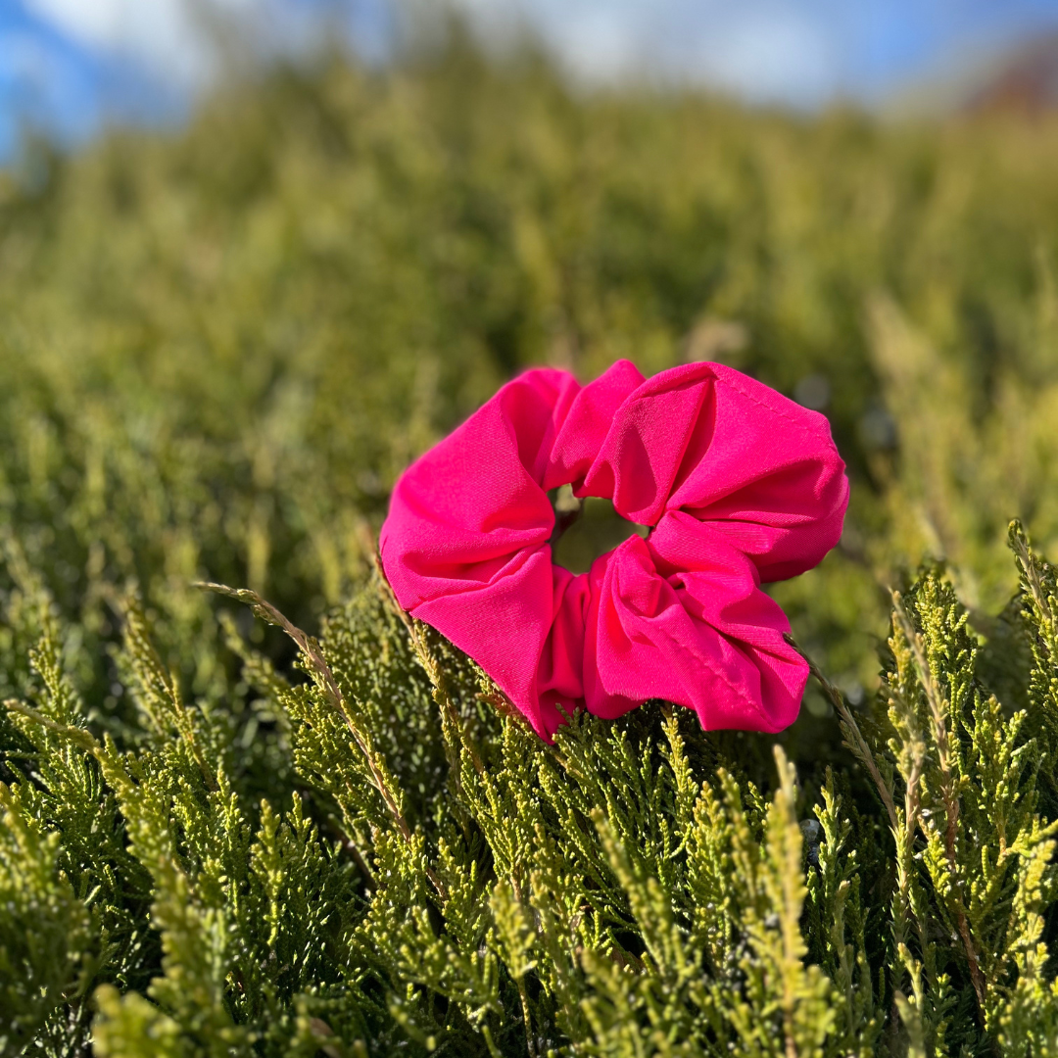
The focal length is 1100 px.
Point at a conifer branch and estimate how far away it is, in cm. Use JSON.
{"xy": [947, 792], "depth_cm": 26.1}
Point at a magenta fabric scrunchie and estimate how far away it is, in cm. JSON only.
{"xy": [638, 593], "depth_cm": 25.8}
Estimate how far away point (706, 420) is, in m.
0.276
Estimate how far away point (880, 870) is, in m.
0.291
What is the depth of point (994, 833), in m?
0.267
